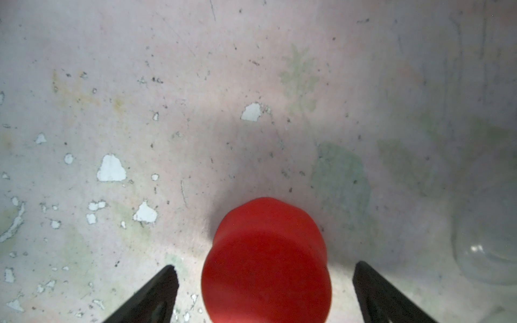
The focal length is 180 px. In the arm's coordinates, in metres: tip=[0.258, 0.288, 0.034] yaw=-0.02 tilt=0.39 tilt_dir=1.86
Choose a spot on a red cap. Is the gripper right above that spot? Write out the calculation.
Red cap: pixel (266, 266)
Going straight down, the gripper lands at: (262, 271)
Error right in the picture ≈ 0.004 m
Error up in the picture ≈ 0.013 m
Picture right, in the arm's axes = (cos(yaw), sin(yaw)) = (cos(-0.02), sin(-0.02)) = (1.000, -0.020)
Picture up, in the arm's axes = (-sin(yaw), cos(yaw)) = (0.020, 1.000)
Move = error right × picture right + error up × picture up = 0.004 × (1.000, -0.020) + 0.013 × (0.020, 1.000) = (0.004, 0.013) m
New position = tip + move = (0.258, 0.288) + (0.004, 0.013) = (0.262, 0.301) m
Length of the move = √(0.004² + 0.013²) = 0.014 m
Lined up (within 0.02 m)? 0.014 < 0.02, so yes
